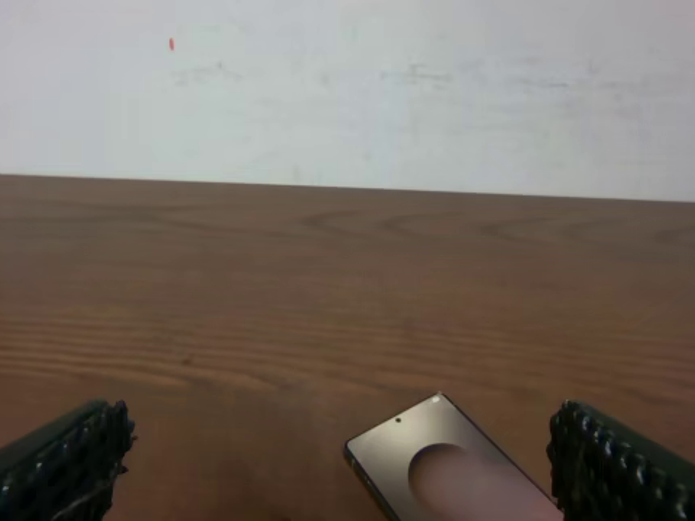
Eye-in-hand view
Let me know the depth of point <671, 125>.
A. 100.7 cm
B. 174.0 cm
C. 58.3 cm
C
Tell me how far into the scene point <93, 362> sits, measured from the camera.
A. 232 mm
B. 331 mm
B
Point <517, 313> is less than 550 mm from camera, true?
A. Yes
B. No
A
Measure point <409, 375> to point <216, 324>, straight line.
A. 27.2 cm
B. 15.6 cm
B
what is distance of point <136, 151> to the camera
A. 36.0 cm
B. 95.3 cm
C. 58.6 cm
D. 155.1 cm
C
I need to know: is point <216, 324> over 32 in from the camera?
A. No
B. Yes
A
